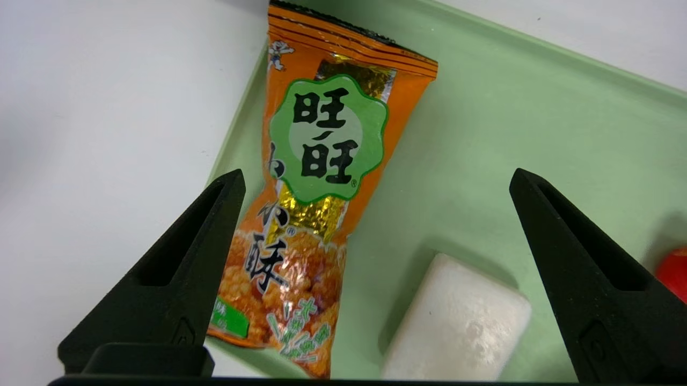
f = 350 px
Can you tell how far the surface at (575, 253) is from the camera? (Unit: centimeters) A rough figure will do. Say it as you would aloud. eight centimetres
Range to the surface at (43, 235)? (Unit: centimeters) A rough figure will do. Say it as you would aloud. twenty-eight centimetres
Estimate, in the real 3D scene, the distance from the surface at (280, 197) to the surface at (49, 300). (Unit: centimeters) A rough figure will do. Say it as you would aloud. twenty-four centimetres
Of the surface at (280, 197) and the surface at (538, 231), which has the smaller depth? the surface at (538, 231)
Distance, the surface at (643, 32) to the surface at (475, 335)? (Unit: centimeters) A rough figure will do. Say it as you would aloud. twenty-one centimetres
Along the viewing direction, how far away is the surface at (643, 32)? (Unit: centimeters) A rough figure will do. Say it as you would aloud. twenty-one centimetres
